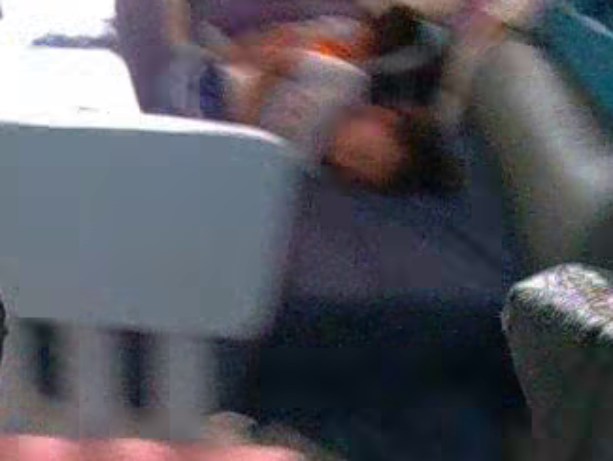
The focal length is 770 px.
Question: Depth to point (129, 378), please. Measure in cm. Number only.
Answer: 67.1

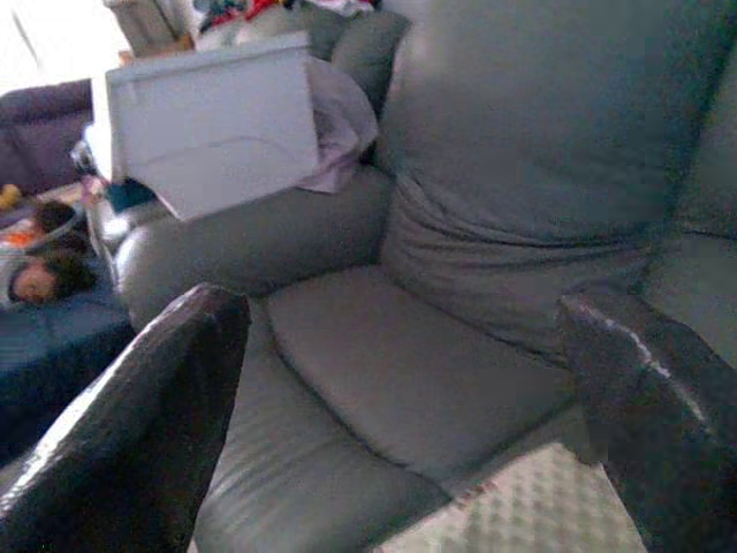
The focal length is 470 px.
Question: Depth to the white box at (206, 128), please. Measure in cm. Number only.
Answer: 83.0

